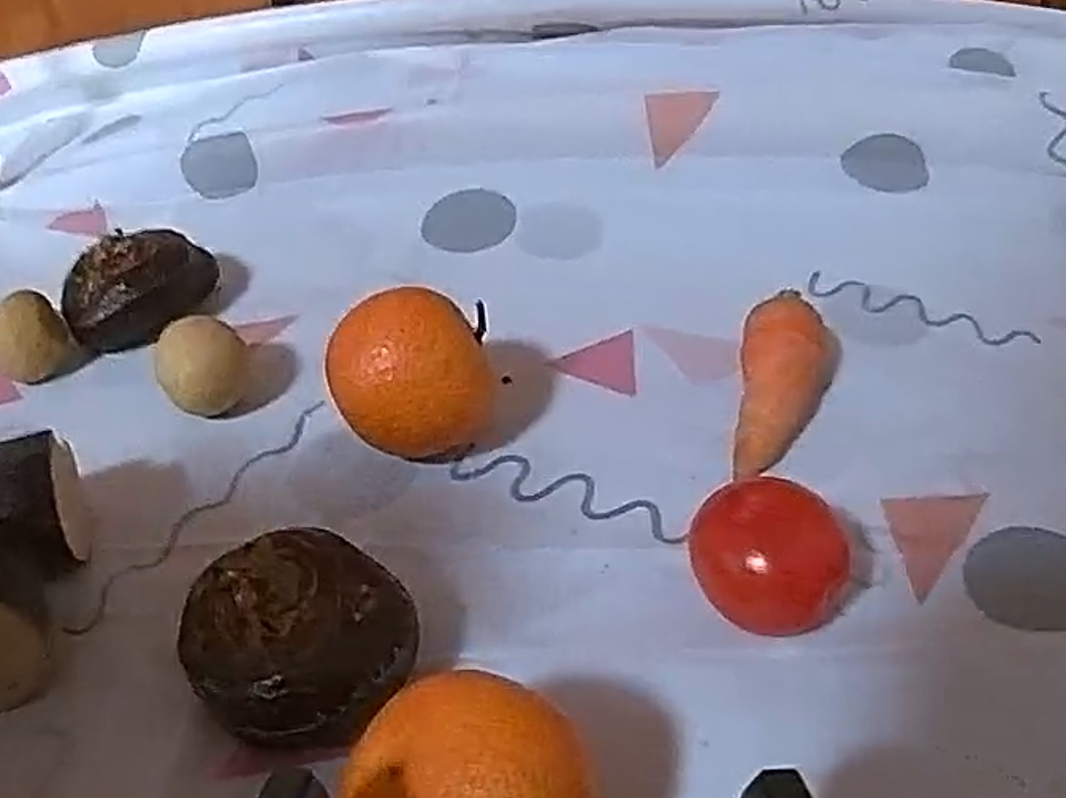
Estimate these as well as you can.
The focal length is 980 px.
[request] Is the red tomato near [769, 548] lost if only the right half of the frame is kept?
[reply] no
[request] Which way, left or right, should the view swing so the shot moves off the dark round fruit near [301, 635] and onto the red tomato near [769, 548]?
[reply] right
